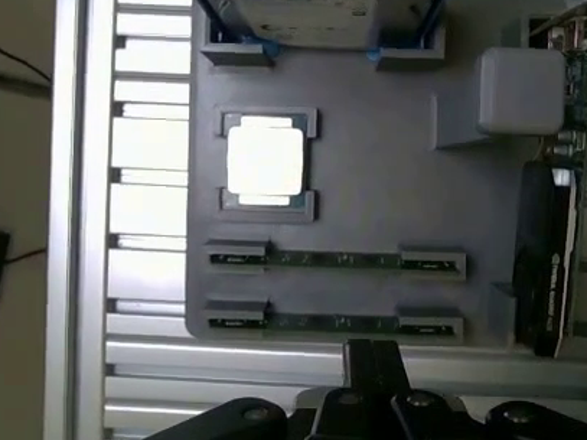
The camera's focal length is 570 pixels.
> Let me know the depth of the spot at (369,283). Report lengths in inches.
13.1 inches
> Is the processor at (266,162) more distant from the camera than 30 inches? True or false?
False
> What is the distance between the camera and the ram at (335,323)? Report lengths in inches.
13.3 inches
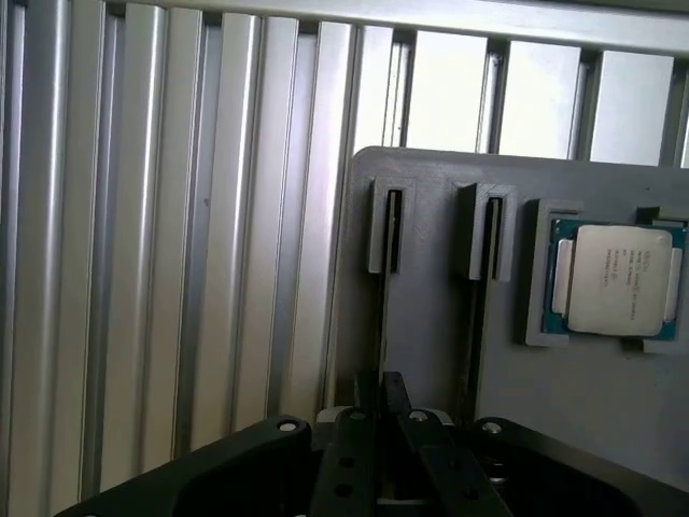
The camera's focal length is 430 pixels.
> Let me know the depth of the processor at (618,278). Report lengths in inches.
6.4 inches
> Is the spot at (82,123) more distant from the camera than 5.4 inches? True or false?
True
> What is the distance between the camera and the spot at (608,166)? Report lengths in inches.
6.9 inches
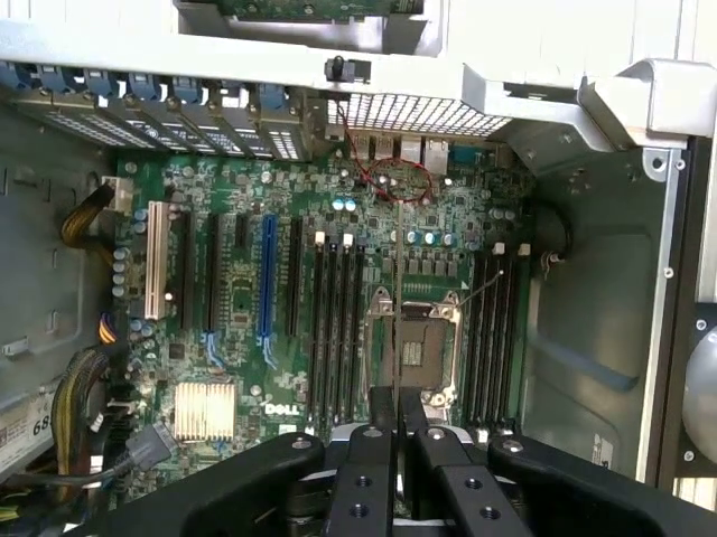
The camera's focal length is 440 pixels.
> Let me know the depth of the white label at (25,427). Report lengths in inches.
10.0 inches
> Is the socket at (422,351) more distant from the camera than 30 inches? True or false?
False
> What is the distance between the camera and the green motherboard at (294,415)? Report lengths in inches.
13.6 inches
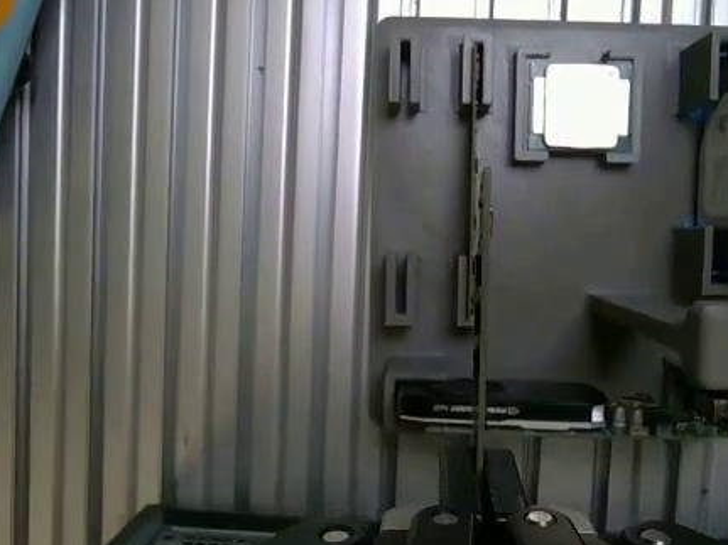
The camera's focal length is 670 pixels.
> Let me know the depth of the plate at (558,270). Report lengths in inches.
13.7 inches
> Is the silver processor at (583,105) more distant from the camera than 6 inches? True or false?
True
> What is the distance between the camera and the spot at (651,270)? Report lengths in inches.
13.6 inches
